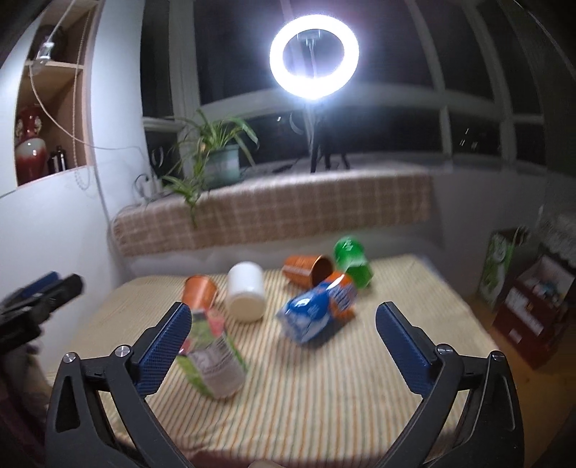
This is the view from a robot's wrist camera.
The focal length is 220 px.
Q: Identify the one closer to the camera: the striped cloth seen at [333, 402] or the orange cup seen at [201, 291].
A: striped cloth
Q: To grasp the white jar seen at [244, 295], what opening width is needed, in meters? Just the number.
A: 0.06
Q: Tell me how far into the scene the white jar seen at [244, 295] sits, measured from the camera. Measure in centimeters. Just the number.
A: 34
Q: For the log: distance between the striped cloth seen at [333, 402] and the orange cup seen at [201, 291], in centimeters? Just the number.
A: 29
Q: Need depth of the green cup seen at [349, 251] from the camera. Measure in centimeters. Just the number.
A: 43
